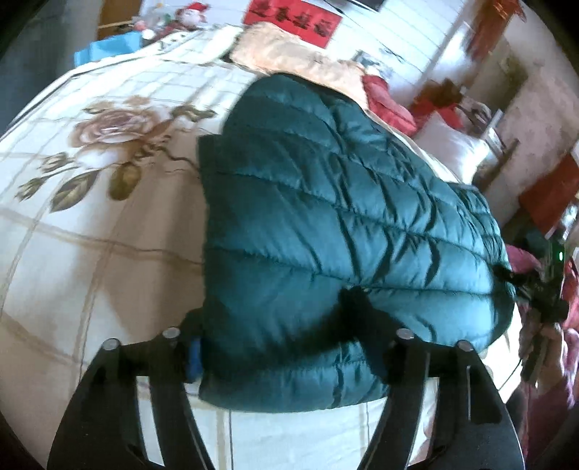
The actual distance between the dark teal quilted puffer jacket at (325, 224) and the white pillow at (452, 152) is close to one hundred six centimetres.
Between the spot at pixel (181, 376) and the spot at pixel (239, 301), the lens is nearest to the spot at pixel (181, 376).
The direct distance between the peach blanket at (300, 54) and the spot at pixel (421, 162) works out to ninety-three centimetres.
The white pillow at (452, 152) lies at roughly seventy-six centimetres from the camera.
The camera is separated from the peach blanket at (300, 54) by seventy-four centimetres.
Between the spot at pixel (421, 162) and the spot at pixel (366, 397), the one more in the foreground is the spot at pixel (366, 397).
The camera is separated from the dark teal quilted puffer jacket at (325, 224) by eleven centimetres.
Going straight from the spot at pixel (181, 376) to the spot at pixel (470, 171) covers one hundred sixteen centimetres.
